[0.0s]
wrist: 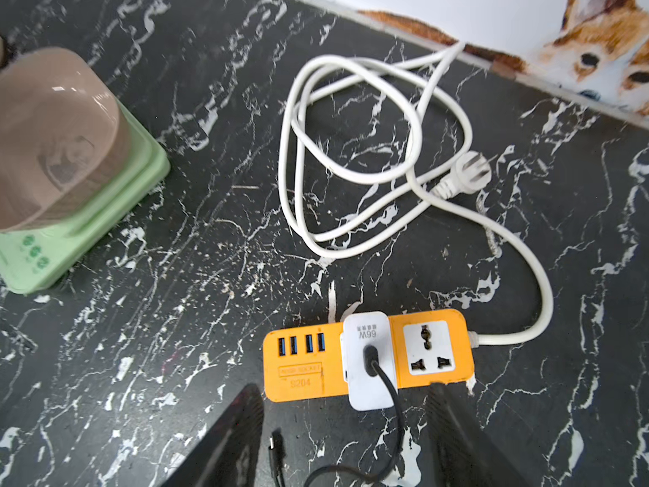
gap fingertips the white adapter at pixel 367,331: 76 millimetres.
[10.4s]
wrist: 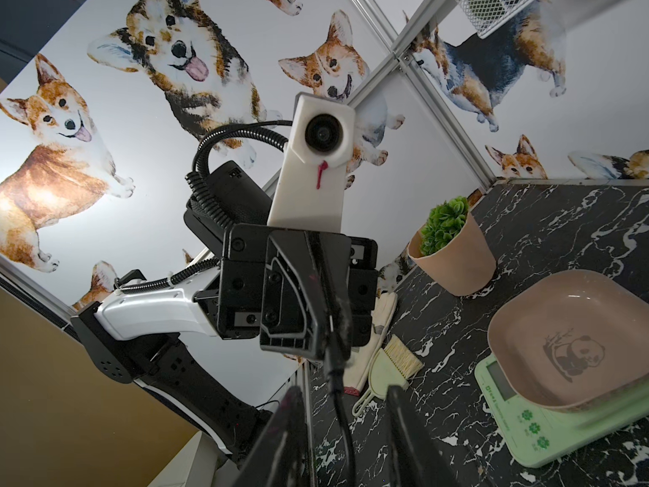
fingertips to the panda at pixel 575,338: 352 millimetres.
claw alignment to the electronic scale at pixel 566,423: Right 218 millimetres / down 193 millimetres.
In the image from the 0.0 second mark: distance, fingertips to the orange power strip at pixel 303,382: 136 millimetres.
